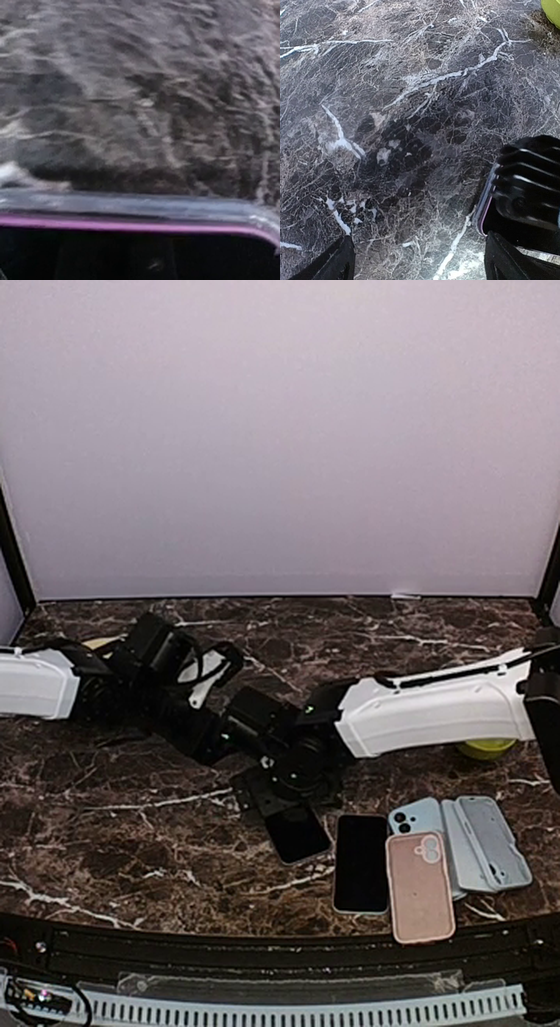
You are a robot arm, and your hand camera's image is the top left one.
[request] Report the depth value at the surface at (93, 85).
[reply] 9.7 cm
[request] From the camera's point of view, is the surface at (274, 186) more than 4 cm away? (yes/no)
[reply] yes
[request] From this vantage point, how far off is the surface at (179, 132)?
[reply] 9.8 cm
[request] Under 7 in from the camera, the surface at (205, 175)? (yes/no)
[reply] yes
